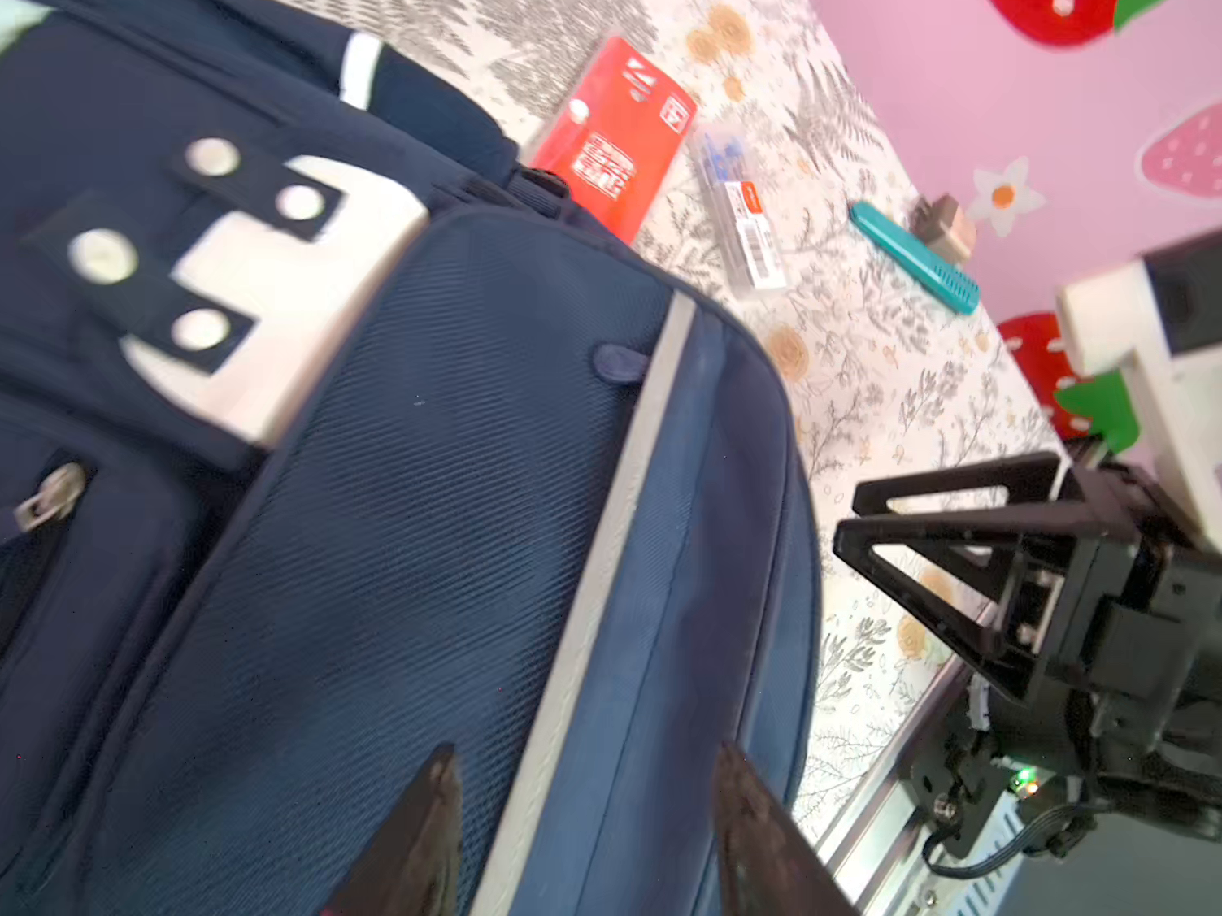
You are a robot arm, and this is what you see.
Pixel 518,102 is 0.0 centimetres above the table.
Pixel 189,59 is 7.6 centimetres above the table.
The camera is 29.2 centimetres above the table.
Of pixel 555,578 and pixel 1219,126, pixel 1219,126 is higher.
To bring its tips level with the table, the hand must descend 19.6 centimetres.
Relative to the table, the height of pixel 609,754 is 12.3 centimetres.
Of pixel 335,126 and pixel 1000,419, pixel 335,126 is higher.
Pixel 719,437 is 12.0 centimetres above the table.
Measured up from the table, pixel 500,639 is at 11.9 centimetres.
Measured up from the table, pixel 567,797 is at 12.6 centimetres.
